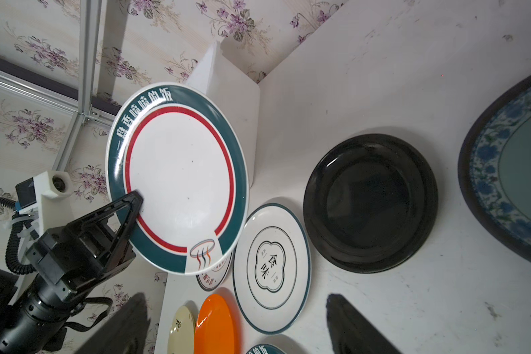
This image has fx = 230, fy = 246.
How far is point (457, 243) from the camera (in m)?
0.19
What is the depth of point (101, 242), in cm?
24.7
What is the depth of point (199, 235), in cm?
22.8
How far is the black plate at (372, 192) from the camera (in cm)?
24.0
